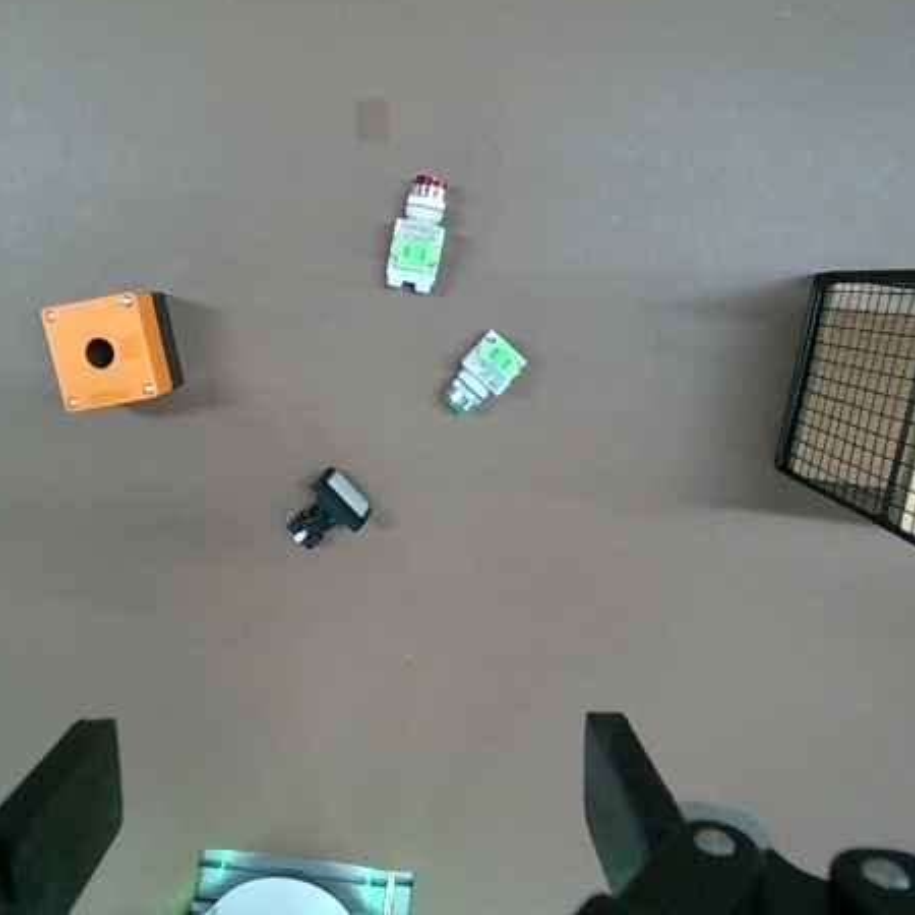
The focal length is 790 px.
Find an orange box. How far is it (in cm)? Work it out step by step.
Position in the image: (112, 350)
Edge pixels: (53, 361), (173, 339)
Size in the image = sqrt((173 - 53)**2 + (361 - 339)**2) = 122 px
True size ~ 8.7 cm
Distance = focal length * true size / size in the image = 790 * 8.7 / 122 = 56.3 cm
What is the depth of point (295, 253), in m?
0.612
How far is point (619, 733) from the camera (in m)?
0.138
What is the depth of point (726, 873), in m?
0.098
